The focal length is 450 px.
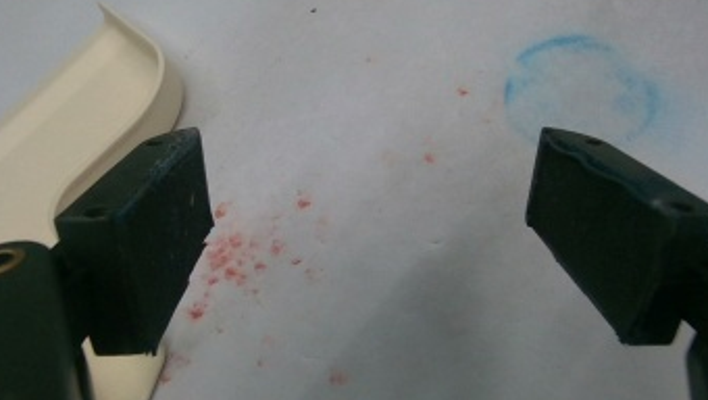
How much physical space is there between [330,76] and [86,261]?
128 mm

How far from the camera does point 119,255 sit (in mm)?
71

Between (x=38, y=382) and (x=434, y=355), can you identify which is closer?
(x=38, y=382)

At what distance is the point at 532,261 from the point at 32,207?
0.653 feet

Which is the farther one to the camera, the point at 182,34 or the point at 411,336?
the point at 182,34

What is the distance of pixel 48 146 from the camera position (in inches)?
8.04

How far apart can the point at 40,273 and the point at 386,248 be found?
0.095 m

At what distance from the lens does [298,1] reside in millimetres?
205

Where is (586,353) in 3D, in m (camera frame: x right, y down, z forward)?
(0.059, 0.039, 0.116)

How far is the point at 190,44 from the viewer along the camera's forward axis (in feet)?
0.696

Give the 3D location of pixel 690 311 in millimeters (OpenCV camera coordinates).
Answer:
(54, 18, 74)

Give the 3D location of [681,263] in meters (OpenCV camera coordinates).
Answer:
(0.052, 0.010, 0.072)

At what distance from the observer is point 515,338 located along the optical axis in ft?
0.400

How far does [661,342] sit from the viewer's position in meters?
0.079

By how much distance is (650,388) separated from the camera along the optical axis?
0.110 metres

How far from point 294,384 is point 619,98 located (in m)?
0.133

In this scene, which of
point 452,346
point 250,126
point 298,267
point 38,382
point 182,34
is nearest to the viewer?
point 38,382

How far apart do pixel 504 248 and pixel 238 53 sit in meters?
0.142

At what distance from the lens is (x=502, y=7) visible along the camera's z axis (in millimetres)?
172

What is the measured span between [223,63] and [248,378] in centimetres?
13.4

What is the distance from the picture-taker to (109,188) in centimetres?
7.8

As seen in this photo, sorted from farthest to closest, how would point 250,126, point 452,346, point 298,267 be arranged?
point 250,126
point 298,267
point 452,346
